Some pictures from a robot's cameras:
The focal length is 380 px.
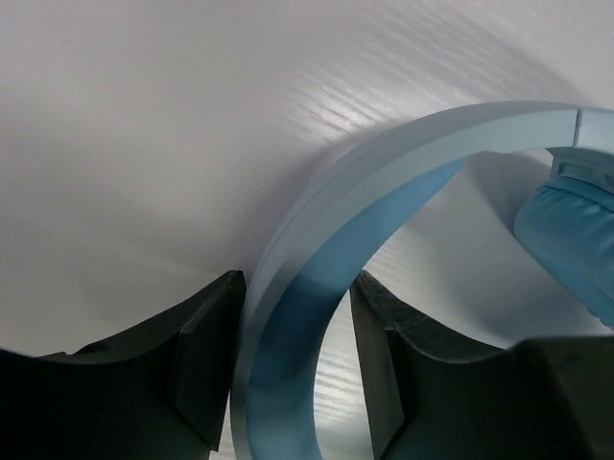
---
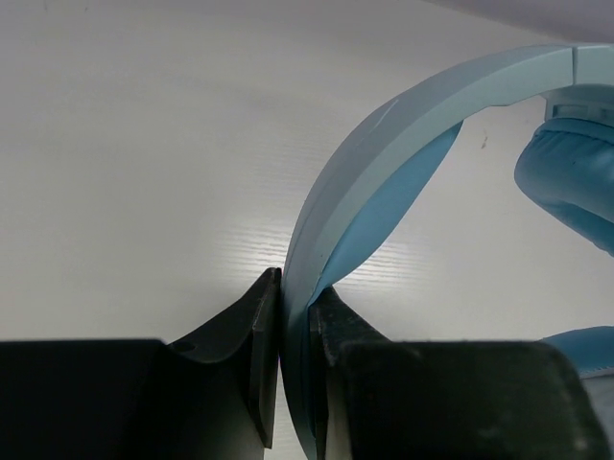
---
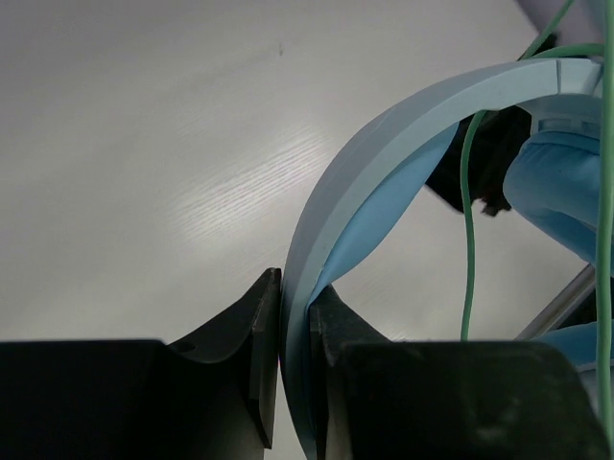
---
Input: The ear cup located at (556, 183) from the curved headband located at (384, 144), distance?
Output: 0.069 m
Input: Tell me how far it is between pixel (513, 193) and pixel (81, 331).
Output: 0.406 m
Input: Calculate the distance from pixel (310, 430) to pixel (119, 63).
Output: 0.478 m
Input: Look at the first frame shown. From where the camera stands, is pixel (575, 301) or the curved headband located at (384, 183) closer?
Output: The curved headband located at (384, 183)
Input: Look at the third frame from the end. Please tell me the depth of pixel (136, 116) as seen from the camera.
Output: 0.132 m
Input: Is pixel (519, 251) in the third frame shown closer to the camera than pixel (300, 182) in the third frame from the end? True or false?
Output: False
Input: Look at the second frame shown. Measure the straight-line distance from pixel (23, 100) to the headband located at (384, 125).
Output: 0.325 m
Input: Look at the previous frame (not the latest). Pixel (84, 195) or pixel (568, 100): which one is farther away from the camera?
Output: Pixel (84, 195)
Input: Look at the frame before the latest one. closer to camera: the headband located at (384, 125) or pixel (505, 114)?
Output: The headband located at (384, 125)
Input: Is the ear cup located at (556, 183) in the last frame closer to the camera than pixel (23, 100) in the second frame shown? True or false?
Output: True
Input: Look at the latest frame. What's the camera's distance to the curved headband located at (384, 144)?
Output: 0.107 m
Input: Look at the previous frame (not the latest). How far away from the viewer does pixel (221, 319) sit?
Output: 0.093 m
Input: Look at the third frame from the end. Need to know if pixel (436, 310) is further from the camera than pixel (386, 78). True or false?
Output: True
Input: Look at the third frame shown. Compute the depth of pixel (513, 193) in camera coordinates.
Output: 0.150 m
